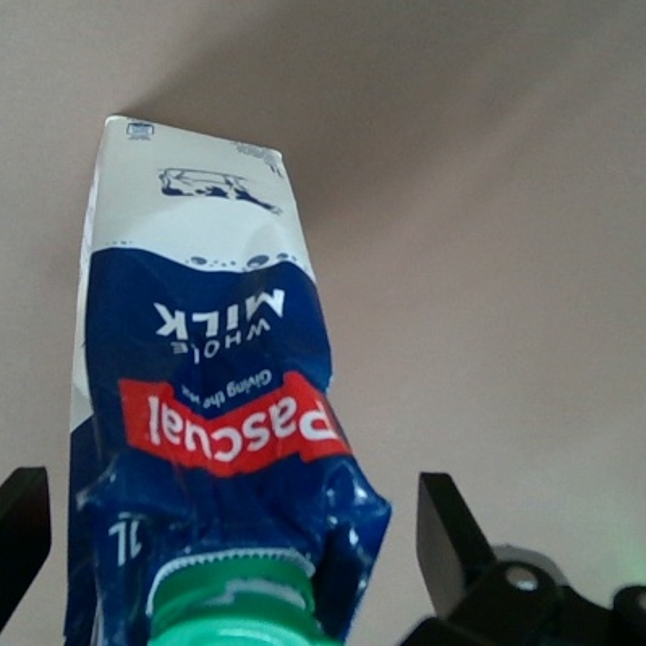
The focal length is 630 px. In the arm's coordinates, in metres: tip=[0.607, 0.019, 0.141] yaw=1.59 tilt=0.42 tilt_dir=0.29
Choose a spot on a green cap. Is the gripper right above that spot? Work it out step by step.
Green cap: pixel (232, 601)
Spot straight below the gripper: (214, 233)
Gap right in the picture ≈ -0.004 m
Gap up in the picture ≈ 0.029 m (measured in the arm's xy plane; from this camera angle, the point appears below the landing spot)
Picture right, in the arm's axes = (cos(yaw), sin(yaw)) = (cos(1.59), sin(1.59)) = (-0.019, 1.000)
Picture up, in the arm's axes = (-sin(yaw), cos(yaw)) = (-1.000, -0.019)
Move = gap right × picture right + gap up × picture up = -0.004 × (-0.019, 1.000) + 0.029 × (-1.000, -0.019) = (-0.029, -0.005) m
Goal = tip + move = (0.607, 0.019) + (-0.029, -0.005) = (0.578, 0.014) m
Distance to move = √((-0.029)² + (-0.005)²) = 0.029 m
Lined up (within 0.02 m)? 0.029 ≥ 0.02, so no
